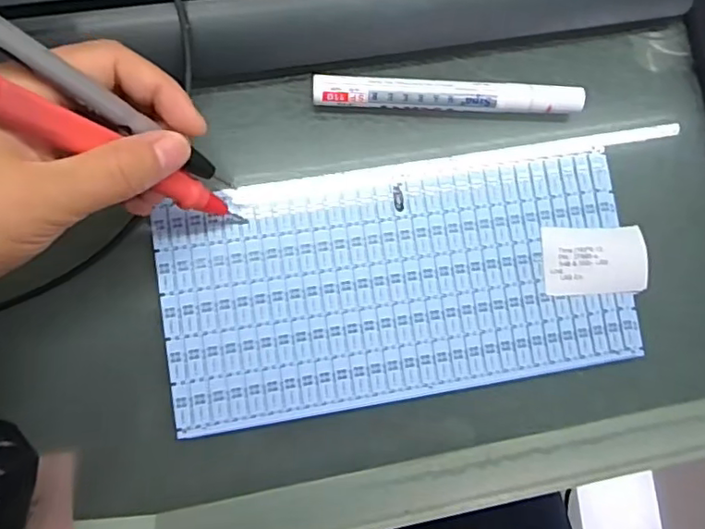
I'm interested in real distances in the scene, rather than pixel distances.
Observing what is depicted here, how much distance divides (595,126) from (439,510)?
0.224m

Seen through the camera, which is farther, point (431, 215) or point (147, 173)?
point (431, 215)

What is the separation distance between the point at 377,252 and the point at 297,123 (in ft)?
0.260

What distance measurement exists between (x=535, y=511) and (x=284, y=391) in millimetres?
341

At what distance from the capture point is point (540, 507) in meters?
0.513

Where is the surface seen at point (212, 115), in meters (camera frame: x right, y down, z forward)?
(-0.070, -0.076, 0.292)

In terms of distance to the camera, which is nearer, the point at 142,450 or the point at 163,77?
the point at 163,77

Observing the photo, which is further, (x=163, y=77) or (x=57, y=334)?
(x=57, y=334)

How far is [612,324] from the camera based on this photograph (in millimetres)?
300

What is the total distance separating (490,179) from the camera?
302mm

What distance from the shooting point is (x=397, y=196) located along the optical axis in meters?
0.297

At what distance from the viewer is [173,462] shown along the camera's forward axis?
0.928ft

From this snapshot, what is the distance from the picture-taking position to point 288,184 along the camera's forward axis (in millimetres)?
295

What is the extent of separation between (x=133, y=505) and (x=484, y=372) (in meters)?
0.182

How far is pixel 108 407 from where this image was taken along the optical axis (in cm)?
28.1

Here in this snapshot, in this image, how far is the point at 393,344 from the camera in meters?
0.289

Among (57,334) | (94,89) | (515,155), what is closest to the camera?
(94,89)

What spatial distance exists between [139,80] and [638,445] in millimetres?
304

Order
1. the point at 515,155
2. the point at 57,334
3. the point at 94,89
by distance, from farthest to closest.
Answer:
the point at 515,155 > the point at 57,334 > the point at 94,89

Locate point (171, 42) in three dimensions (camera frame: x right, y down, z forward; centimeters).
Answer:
(-8.5, -10.5, 27.3)

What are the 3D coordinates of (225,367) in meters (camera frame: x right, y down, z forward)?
(-0.061, 0.050, 0.280)

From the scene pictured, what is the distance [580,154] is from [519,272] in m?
0.075

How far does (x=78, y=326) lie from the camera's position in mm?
281
